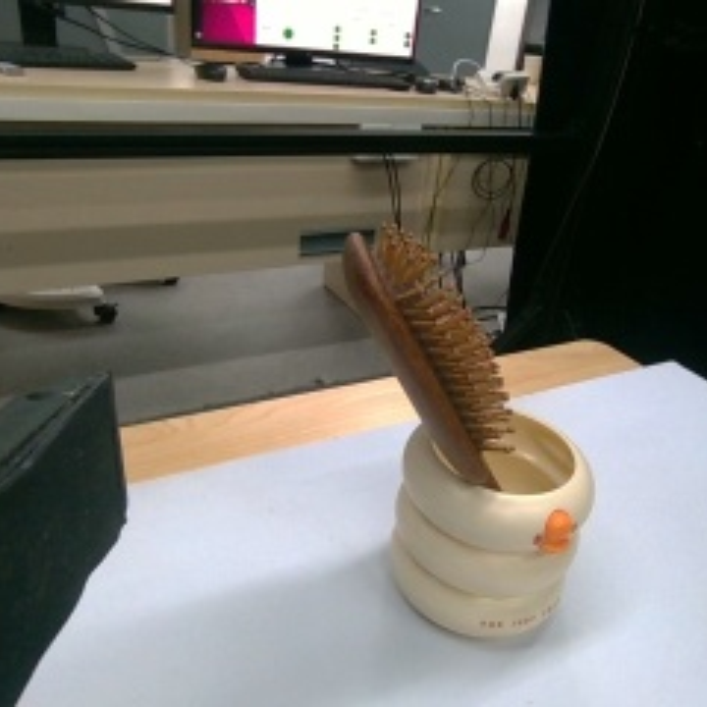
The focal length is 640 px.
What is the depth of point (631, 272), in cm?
161.4
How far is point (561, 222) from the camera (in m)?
1.514
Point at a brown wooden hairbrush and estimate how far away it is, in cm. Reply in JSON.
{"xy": [413, 313], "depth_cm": 26.2}
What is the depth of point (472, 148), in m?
1.321
